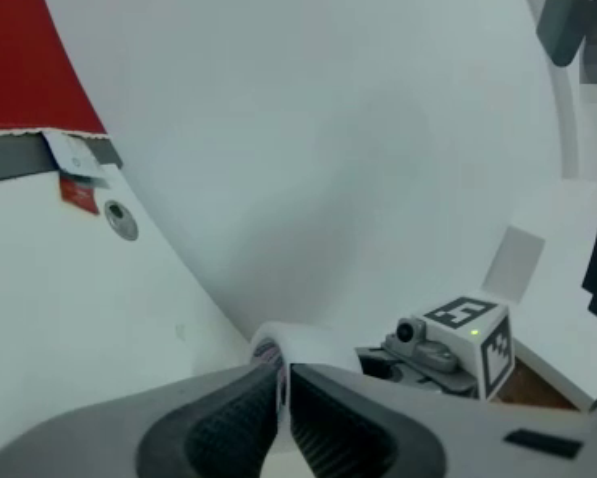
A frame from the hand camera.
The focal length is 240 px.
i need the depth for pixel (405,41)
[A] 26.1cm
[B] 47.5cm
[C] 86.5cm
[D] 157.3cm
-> B
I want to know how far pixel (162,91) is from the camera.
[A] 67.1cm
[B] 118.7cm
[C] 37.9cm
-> C
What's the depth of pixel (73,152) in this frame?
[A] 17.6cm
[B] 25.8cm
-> B
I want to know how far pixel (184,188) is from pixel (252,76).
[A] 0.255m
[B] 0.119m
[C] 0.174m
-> A
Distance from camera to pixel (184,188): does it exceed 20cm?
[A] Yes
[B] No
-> A
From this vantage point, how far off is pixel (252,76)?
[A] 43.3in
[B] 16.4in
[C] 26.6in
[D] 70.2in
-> B
